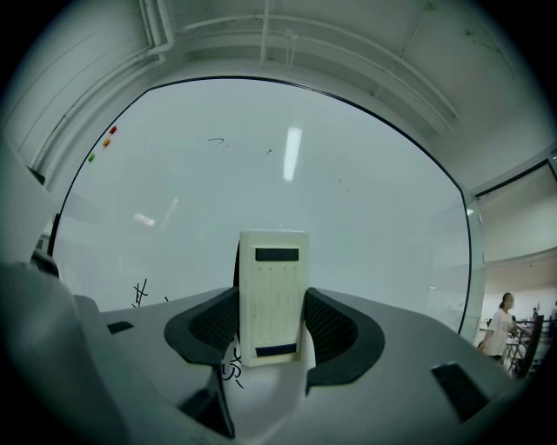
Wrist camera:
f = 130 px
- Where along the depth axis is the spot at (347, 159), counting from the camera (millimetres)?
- Roughly 163 mm.
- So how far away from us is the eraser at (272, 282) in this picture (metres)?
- It's about 0.068 m away.
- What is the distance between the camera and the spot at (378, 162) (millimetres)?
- Approximately 168 mm.
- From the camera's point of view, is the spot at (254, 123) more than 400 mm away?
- nope
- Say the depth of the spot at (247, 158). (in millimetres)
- 153 mm from the camera.
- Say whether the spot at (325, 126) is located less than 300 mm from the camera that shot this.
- yep
